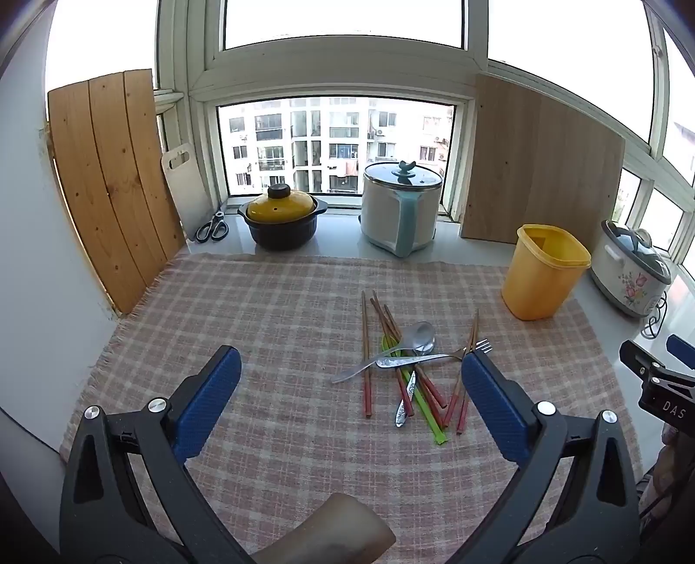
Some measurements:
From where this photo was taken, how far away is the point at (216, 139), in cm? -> About 61.0 centimeters from the camera.
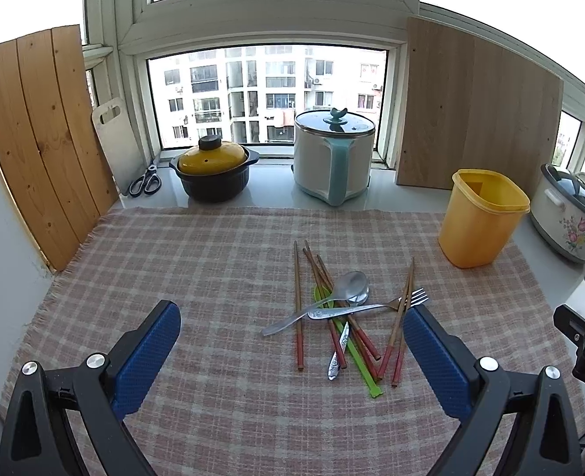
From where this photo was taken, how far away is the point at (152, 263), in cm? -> About 41.6 centimeters from the camera.
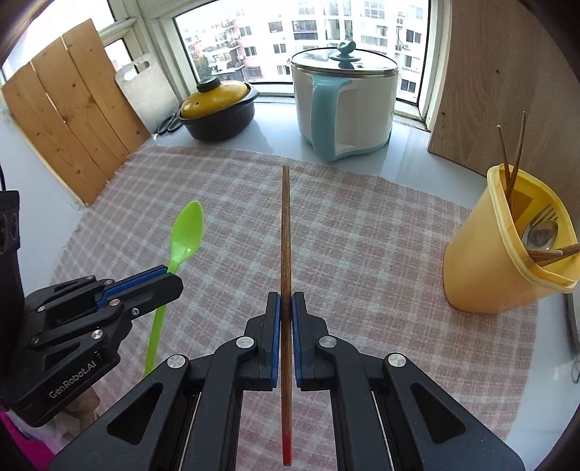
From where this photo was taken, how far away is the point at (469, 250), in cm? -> About 16.2 centimeters from the camera.
